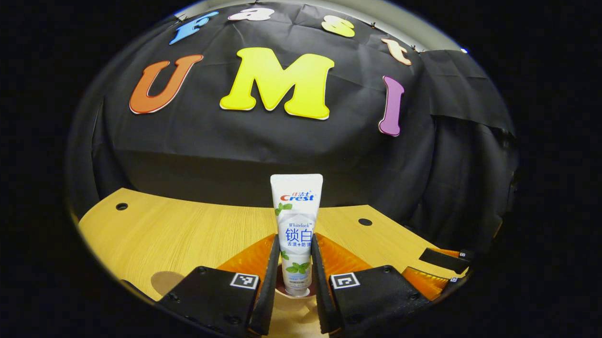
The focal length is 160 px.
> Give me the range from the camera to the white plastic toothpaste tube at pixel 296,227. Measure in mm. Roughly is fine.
120 mm.
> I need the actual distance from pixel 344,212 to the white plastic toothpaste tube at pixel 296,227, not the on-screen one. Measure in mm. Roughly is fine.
463 mm.
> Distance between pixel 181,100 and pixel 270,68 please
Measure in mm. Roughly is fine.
305 mm.
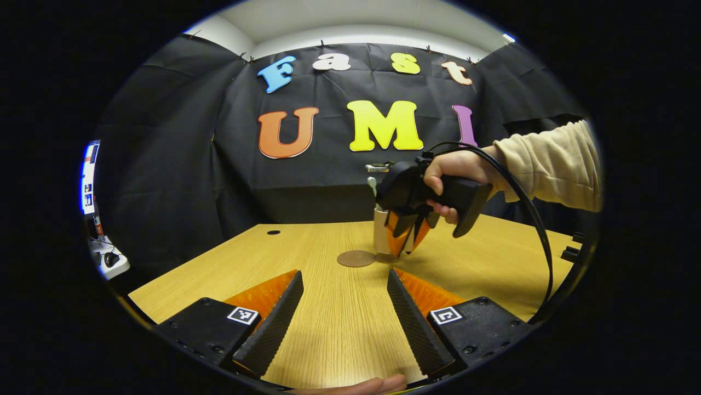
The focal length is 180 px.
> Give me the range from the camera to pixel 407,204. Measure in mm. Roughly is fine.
249 mm.
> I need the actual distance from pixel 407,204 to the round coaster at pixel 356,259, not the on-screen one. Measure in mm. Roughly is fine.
210 mm.
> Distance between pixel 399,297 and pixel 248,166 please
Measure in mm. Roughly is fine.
784 mm.
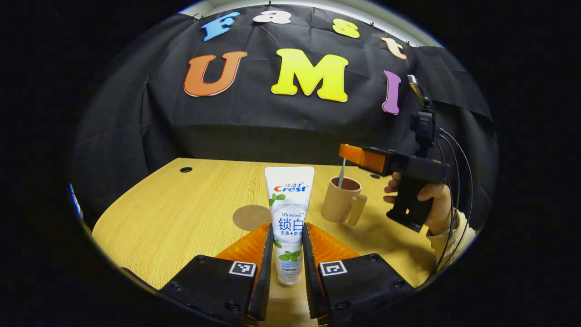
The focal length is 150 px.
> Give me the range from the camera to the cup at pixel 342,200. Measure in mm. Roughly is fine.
265 mm.
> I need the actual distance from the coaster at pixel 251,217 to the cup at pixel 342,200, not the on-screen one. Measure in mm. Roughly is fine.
193 mm.
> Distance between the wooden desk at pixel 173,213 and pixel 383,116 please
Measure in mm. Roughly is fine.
935 mm.
